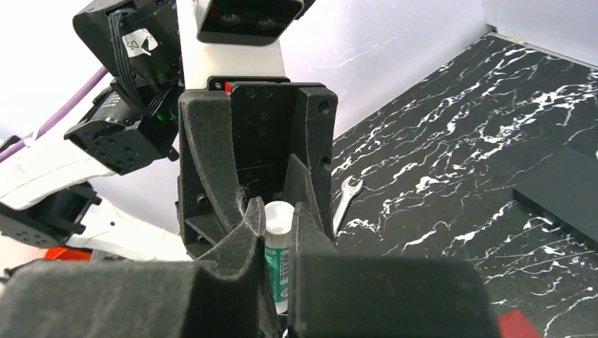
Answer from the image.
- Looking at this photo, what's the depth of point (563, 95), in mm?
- About 524 mm.
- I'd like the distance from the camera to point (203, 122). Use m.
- Roughly 0.141 m from the viewpoint.
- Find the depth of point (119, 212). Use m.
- Depth: 0.452 m.
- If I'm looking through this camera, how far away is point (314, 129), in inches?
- Depth: 6.8 in.
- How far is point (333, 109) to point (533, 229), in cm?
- I get 41.5 cm.
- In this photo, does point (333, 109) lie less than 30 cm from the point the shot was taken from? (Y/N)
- Y
